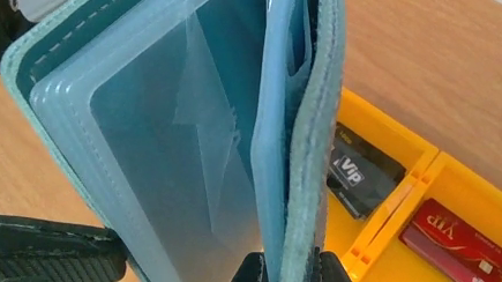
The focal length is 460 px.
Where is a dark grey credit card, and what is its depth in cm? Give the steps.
Location: (362, 176)
Endpoints: (338, 197), (373, 146)
Span in pixels = √((373 − 338)² + (197 − 146)²) = 62 px
Actual span ≈ 6.3 cm
Distance = focal length × actual span ÷ span in pixels = 460 × 6.3 ÷ 62 = 46.7 cm
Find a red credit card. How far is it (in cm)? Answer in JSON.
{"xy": [436, 234], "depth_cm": 43.0}
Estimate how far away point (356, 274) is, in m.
0.351
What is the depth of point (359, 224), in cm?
44.0
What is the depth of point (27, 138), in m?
0.497
